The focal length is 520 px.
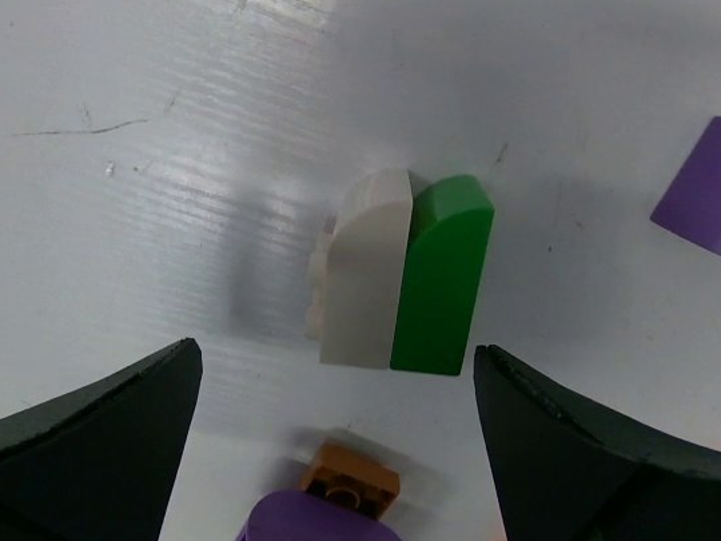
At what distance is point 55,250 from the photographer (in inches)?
6.41

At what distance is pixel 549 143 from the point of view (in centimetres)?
14.4

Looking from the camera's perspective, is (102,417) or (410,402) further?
(410,402)

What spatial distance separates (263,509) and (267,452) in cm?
2.7

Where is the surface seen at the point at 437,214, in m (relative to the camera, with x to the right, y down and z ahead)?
(0.019, -0.014, 0.129)

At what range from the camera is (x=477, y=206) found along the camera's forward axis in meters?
0.124

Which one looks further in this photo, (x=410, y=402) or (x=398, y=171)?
(x=410, y=402)

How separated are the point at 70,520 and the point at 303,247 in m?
0.096

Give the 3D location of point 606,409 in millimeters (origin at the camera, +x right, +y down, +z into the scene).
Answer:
(45, 25, 95)

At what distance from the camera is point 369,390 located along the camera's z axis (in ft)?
0.590

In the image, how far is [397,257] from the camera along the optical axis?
0.131m

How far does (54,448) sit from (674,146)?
160mm

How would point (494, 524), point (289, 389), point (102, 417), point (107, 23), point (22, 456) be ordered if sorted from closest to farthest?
point (22, 456) → point (102, 417) → point (107, 23) → point (289, 389) → point (494, 524)

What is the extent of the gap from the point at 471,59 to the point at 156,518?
5.34 inches

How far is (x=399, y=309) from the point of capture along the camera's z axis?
13.7cm

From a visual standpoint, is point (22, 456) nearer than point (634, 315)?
Yes

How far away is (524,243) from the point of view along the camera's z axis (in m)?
0.156

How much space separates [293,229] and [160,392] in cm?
6.1

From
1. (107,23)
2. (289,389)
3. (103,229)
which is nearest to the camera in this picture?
(107,23)

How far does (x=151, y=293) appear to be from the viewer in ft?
0.550

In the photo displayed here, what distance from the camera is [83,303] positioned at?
0.170 m

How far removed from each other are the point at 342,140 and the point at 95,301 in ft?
0.318

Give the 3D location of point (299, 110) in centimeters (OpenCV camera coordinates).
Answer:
(-1.6, -4.3, 14.3)
